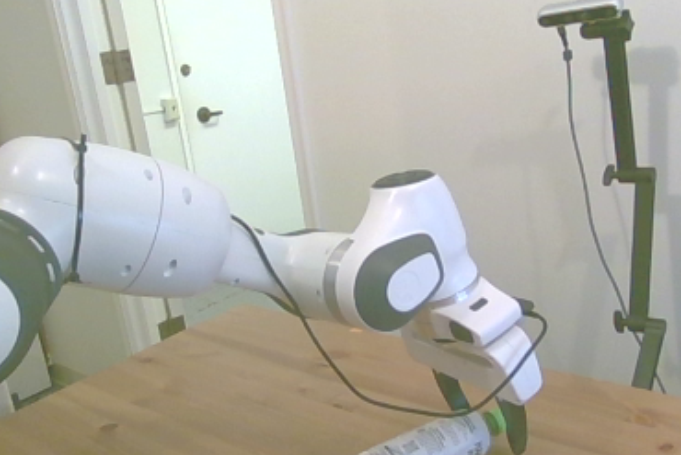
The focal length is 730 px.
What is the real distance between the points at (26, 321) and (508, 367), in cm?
46.8
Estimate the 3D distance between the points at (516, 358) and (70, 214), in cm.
45.4
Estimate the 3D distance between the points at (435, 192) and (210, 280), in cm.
26.0
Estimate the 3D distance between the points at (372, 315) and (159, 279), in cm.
22.0
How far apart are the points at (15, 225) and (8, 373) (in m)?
0.089
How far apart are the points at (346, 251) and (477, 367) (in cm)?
20.5
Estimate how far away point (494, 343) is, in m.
0.733
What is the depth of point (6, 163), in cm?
48.4
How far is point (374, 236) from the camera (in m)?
0.697
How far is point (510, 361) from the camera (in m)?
0.728
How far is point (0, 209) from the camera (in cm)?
47.0
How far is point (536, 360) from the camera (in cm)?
74.3
